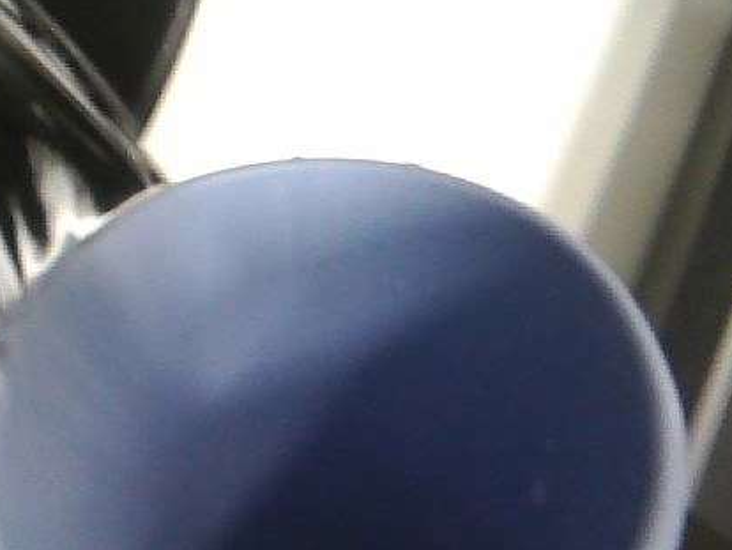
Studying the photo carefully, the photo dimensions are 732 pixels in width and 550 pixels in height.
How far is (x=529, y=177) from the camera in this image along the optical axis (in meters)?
0.41

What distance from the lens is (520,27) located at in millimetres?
421

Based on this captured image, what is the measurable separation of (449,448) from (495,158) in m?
0.29

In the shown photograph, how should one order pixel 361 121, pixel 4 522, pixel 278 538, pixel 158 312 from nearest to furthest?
pixel 4 522 < pixel 158 312 < pixel 278 538 < pixel 361 121

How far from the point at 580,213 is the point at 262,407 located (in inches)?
11.50

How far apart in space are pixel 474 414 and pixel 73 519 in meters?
0.06

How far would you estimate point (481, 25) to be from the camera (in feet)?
1.38

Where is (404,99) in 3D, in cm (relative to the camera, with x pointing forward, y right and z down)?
(40.9, 1.8, -8.2)

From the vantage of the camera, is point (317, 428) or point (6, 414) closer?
point (6, 414)

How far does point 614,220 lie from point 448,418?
290 mm

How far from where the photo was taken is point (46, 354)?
10.9cm

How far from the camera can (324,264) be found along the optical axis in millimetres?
134

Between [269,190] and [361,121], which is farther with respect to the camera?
[361,121]

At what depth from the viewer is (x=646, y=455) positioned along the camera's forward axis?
95 millimetres

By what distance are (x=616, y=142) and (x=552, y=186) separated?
0.04 m

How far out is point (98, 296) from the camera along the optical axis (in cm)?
11.7

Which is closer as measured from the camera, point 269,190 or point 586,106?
point 269,190

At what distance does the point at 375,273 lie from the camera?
134 millimetres

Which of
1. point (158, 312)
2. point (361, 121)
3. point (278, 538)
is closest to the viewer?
point (158, 312)

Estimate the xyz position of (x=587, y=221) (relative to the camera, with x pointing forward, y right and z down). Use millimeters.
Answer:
(402, 101, -24)

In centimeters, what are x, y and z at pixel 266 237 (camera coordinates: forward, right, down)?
(13.1, -1.5, -0.6)

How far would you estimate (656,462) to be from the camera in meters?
0.09

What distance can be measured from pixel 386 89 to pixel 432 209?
0.29m
